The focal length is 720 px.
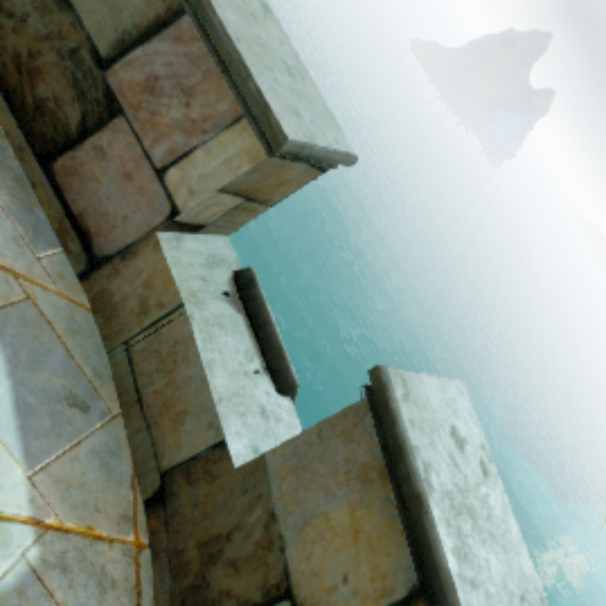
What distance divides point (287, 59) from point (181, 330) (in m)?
1.56

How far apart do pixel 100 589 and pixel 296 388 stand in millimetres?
1297

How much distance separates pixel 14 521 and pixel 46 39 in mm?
2476

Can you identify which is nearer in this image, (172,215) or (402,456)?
(402,456)

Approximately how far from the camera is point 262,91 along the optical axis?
356cm

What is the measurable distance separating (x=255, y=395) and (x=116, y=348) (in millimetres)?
781

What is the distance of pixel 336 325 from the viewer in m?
72.2

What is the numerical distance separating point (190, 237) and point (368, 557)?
205 cm

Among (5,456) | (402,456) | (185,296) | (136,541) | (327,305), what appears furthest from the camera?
(327,305)

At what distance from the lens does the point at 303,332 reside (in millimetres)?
58907

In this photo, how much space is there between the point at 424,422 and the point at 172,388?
1342mm

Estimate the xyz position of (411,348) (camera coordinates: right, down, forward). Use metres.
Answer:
(12.24, 4.84, 78.95)

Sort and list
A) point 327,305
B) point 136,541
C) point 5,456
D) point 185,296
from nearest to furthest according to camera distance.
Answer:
point 5,456 < point 136,541 < point 185,296 < point 327,305

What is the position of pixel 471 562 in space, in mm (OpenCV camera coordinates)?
(644, 965, 2690)

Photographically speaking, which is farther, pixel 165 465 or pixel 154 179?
pixel 154 179

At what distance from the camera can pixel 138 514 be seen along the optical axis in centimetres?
362

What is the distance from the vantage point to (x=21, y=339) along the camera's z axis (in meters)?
3.59

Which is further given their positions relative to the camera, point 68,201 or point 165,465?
point 68,201

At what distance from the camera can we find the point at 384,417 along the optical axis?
2.96m

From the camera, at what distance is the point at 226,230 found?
432cm

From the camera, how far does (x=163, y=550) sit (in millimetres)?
3520

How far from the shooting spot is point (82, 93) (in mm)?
4002

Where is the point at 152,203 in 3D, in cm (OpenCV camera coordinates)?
(-76, -53, 391)
